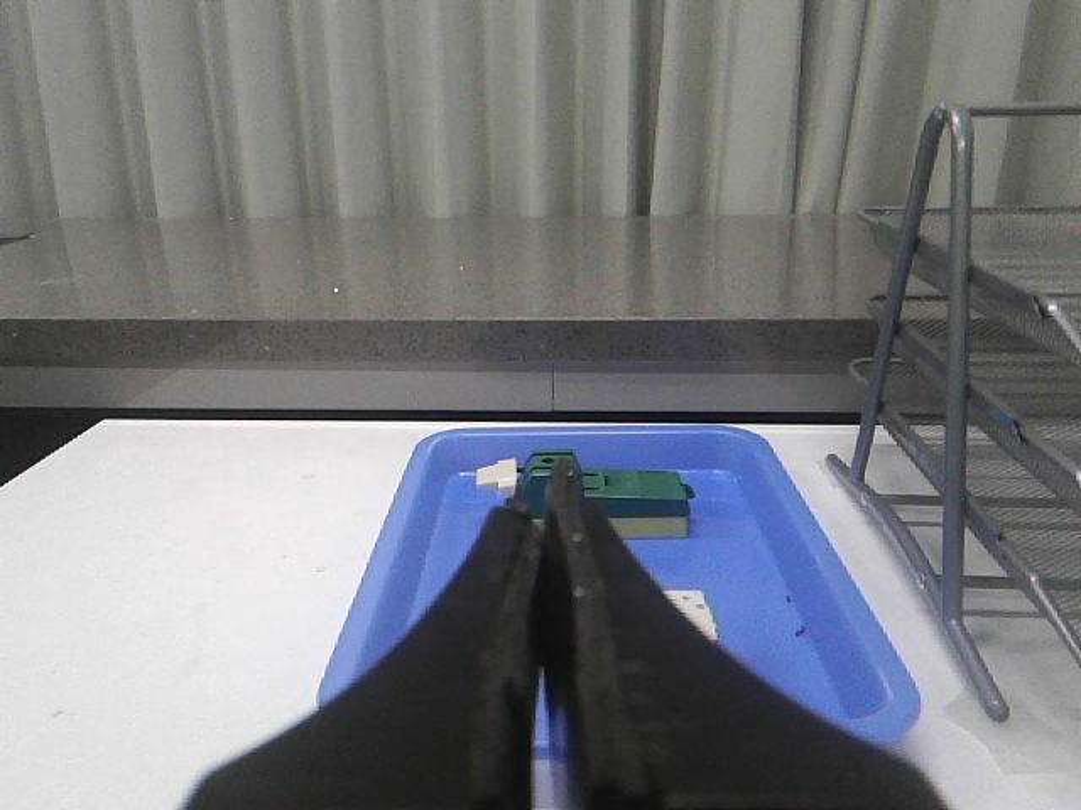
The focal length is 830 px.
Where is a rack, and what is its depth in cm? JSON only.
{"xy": [963, 395], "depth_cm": 42.1}
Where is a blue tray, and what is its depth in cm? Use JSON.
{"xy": [794, 616], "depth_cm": 45.9}
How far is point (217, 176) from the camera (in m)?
1.199
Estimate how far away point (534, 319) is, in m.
0.696
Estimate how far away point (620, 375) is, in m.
0.712
